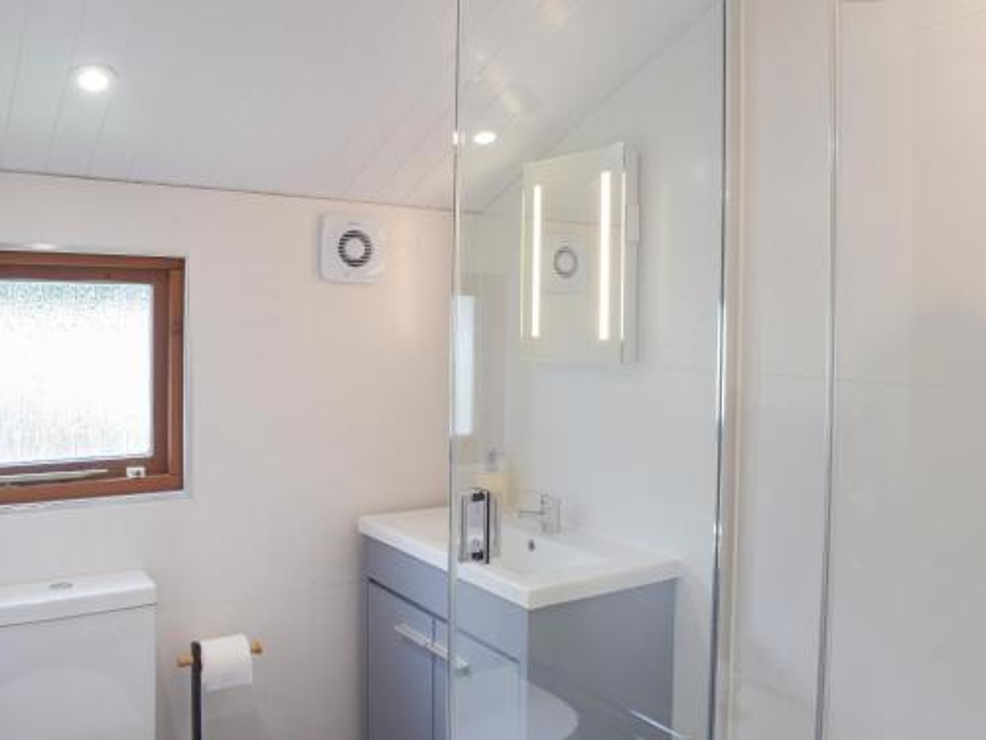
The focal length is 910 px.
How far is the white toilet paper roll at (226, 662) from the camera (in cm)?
226.8
